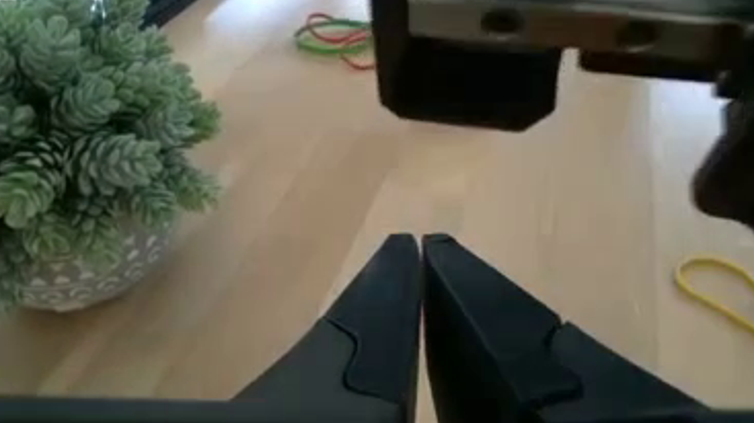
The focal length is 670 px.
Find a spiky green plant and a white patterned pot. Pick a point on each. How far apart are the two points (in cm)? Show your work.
Spiky green plant: at (25, 116), depth ≈ 22.8 cm
White patterned pot: at (74, 284), depth ≈ 27.4 cm
Gap across the image ≈ 6.7 cm
Depth gap = 27.4 - 22.8 = 4.6 cm
Total distance = √(gap across the image² + depth gap²) = √(6.7² + 4.6²) = 8.1 cm
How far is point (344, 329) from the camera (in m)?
0.073
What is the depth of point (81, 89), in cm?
23.3
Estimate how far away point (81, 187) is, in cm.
23.7
